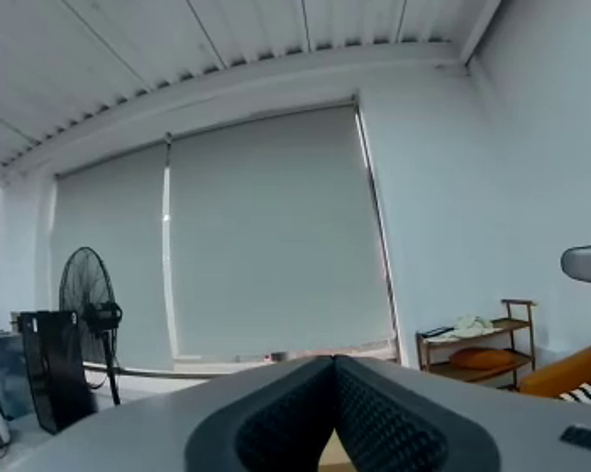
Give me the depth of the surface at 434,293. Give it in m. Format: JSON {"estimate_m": 1.71}
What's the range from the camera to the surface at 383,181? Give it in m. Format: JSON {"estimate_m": 1.91}
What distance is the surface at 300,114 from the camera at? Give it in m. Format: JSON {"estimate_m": 2.36}
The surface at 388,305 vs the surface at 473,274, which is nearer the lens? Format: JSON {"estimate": "surface at 473,274"}
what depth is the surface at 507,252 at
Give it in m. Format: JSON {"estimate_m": 1.64}
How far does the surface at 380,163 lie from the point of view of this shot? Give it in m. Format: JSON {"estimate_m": 1.94}
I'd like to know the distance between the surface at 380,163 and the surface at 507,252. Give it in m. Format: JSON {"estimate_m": 1.28}
